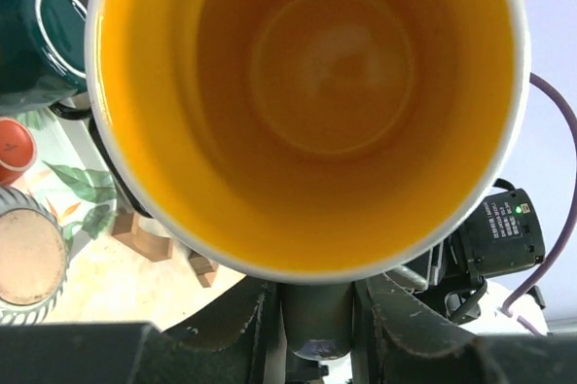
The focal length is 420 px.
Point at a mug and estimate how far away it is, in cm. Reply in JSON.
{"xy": [333, 75], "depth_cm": 14.2}
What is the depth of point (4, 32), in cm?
28.4
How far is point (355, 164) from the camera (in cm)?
14.2
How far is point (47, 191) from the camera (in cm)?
37.3
